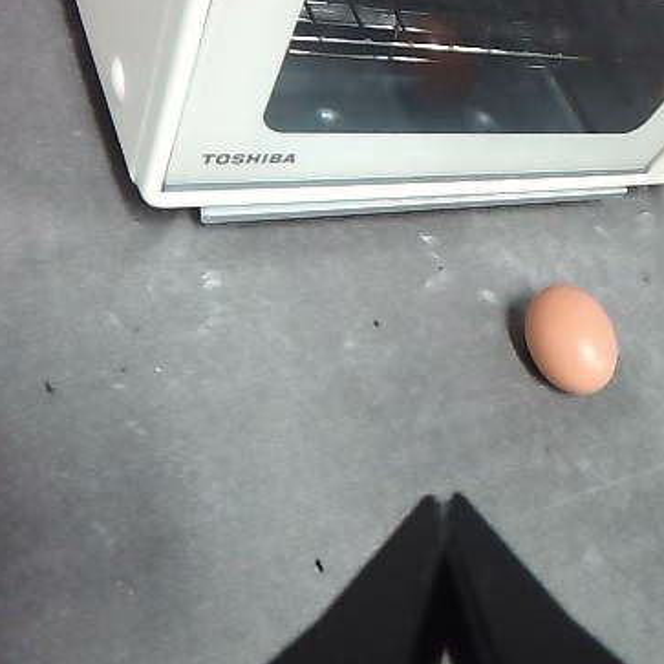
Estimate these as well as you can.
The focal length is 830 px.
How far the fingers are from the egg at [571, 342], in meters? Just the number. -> 0.301
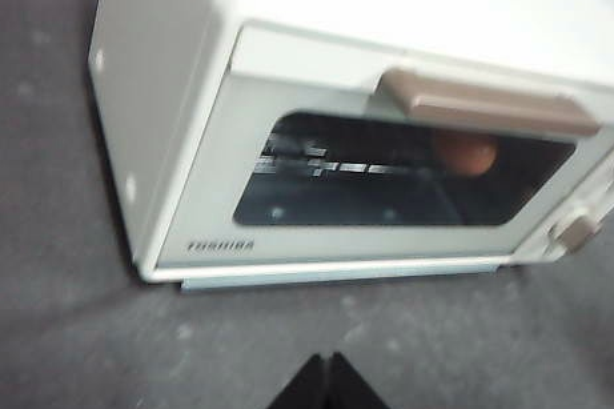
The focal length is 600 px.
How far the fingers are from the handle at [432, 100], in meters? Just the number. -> 0.176
